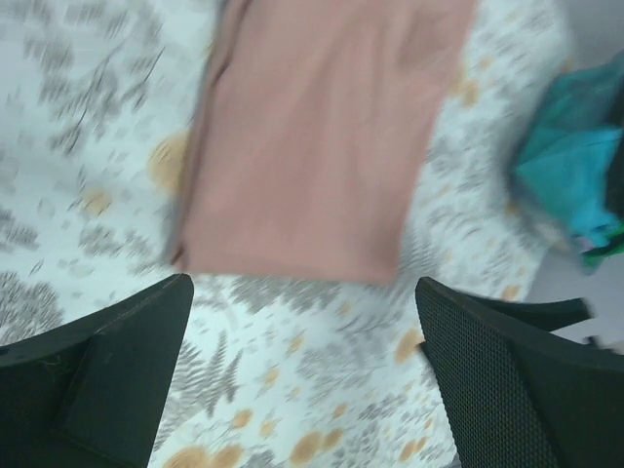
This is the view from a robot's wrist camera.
Is it point (520, 109) or point (426, 181) that's closer to the camera?
Point (426, 181).
What is the depth value of point (510, 169)?
516mm.
How much farther into the scene does point (597, 61) lie than point (378, 236)?
225mm.
Report the point-to-point distance between point (520, 109) and point (597, 61).
243mm.
Depth of point (383, 437) from the viewer?
515mm.
What depth does the camera see point (369, 182) at?
338mm.
Measure point (383, 437) to point (378, 236), straight line.
311mm.
I'd like to know the distance between point (369, 182) and point (510, 169).
289mm.
